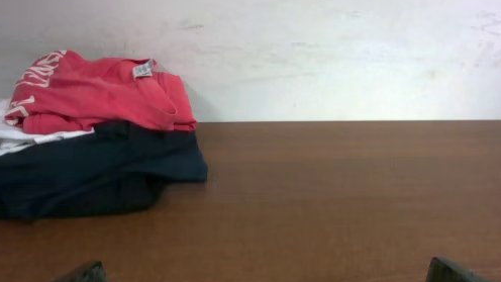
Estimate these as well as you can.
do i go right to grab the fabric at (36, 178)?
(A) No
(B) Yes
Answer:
A
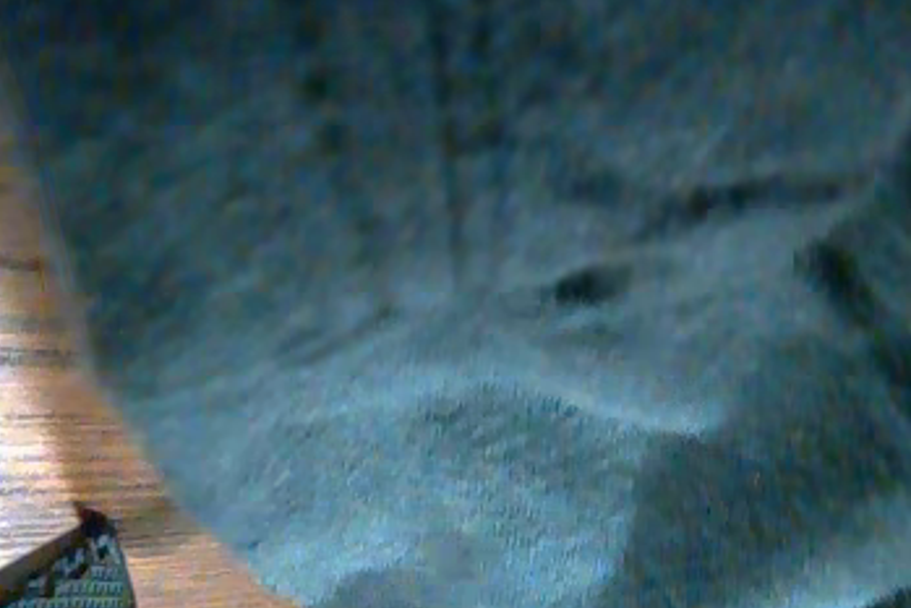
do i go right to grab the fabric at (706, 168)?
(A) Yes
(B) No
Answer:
A
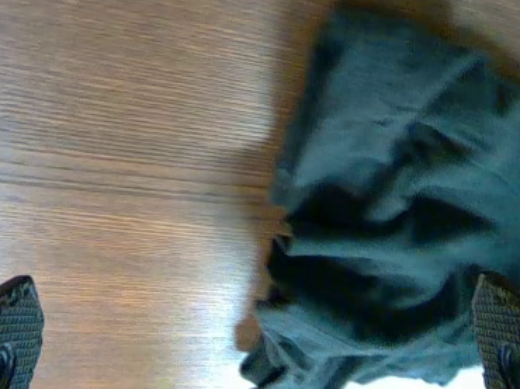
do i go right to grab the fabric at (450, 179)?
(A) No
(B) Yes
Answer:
B
